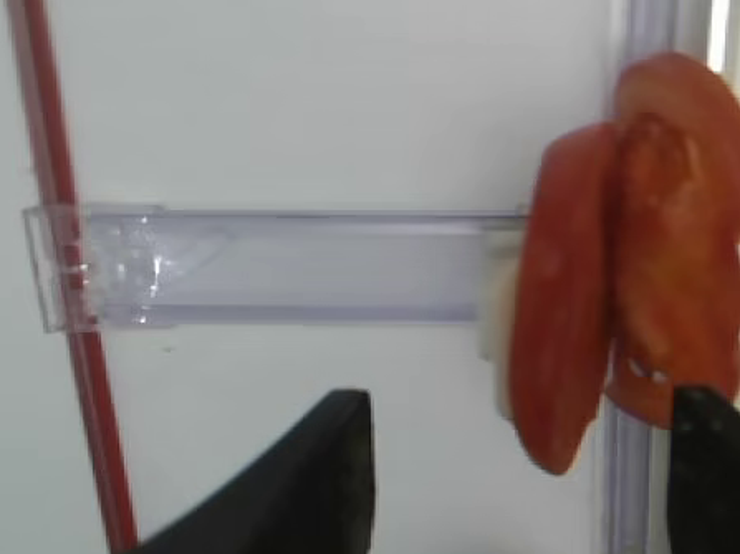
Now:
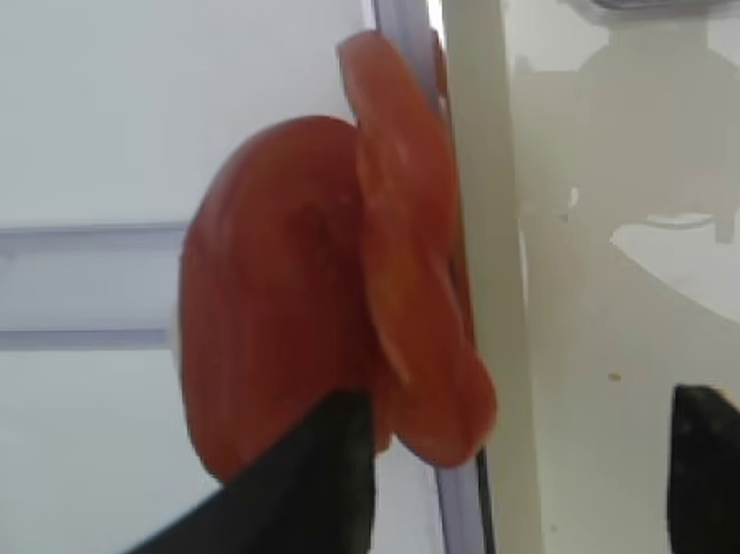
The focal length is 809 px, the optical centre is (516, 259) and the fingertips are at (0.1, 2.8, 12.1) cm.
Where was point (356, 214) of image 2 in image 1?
[616, 210]
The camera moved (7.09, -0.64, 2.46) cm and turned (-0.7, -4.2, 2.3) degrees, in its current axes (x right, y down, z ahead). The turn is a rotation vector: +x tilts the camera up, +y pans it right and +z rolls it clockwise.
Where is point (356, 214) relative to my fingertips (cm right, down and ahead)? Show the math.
Same point in image 1: (616, 210)
Lens distortion: small
Without the rotation = (616, 210) rotated by (0.7, 4.2, -2.3) degrees = (675, 194)
Parallax in x = 675 − 356 = 319 px
Pixels from centre = 675 − 516 = 159 px
Depth = (focal length × move right − pixels from centre × move ahead) ÷ parallax = (809 × 7.09 − 159 × 2.46) ÷ 319 = (5735.81 − 391.14) ÷ 319 = 5344.67 ÷ 319 = 16.8 cm
Right of the camera = (x − centre x) × depth ÷ focal length = (356 − 516) × 16.8 ÷ 809 = -3.3 cm
Down from the camera = (y − centre y) × depth ÷ focal length = (214 − 259) × 16.8 ÷ 809 = -0.9 cm
From the fingertips = (right, down, depth) − fingertips = (-3.3, -0.9, 16.8) − (0.1, 2.8, 12.1) = (-3.4, -3.7, 4.7) cm
Between the fingers? no
